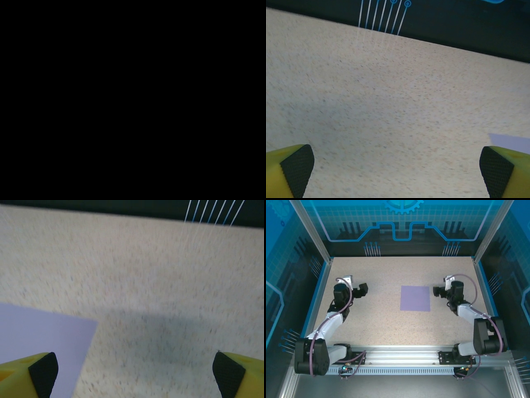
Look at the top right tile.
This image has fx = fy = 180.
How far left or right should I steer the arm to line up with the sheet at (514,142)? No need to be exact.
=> It's 24 centimetres right.
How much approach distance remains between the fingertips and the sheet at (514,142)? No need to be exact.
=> Something like 20 centimetres.
